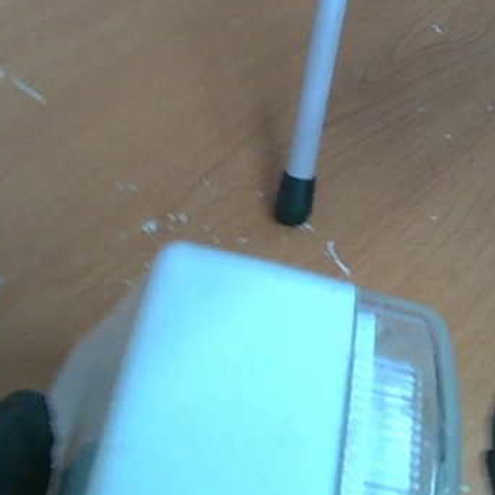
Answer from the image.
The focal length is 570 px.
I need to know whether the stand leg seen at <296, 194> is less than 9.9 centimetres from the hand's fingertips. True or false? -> False
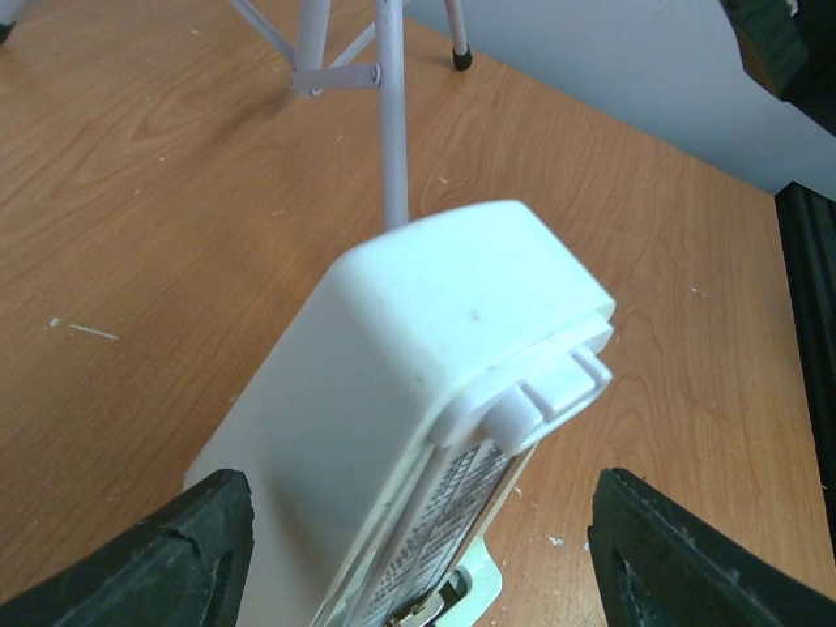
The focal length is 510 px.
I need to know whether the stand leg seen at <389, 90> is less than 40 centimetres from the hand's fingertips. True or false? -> True
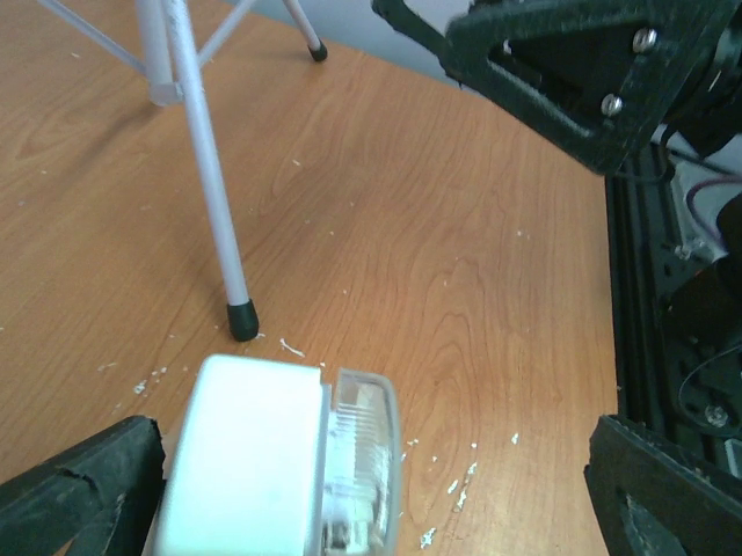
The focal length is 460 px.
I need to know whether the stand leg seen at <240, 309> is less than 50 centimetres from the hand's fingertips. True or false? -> True
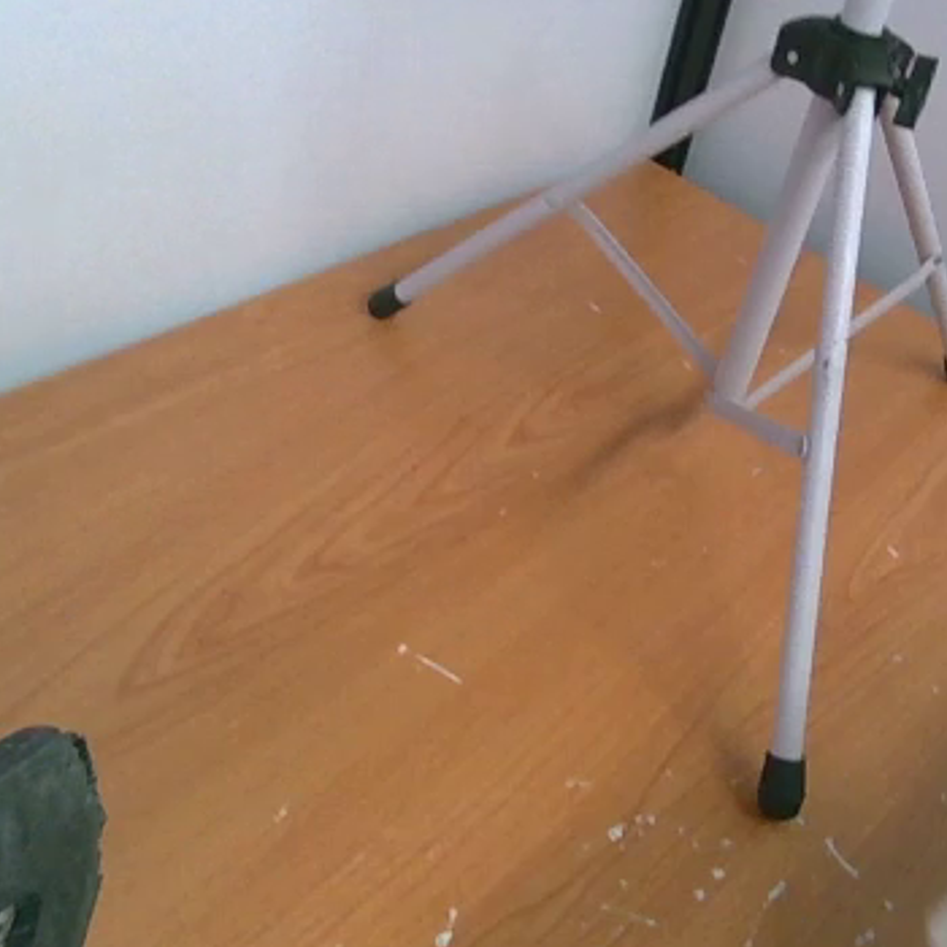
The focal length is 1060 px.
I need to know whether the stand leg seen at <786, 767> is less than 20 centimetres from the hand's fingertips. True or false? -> False
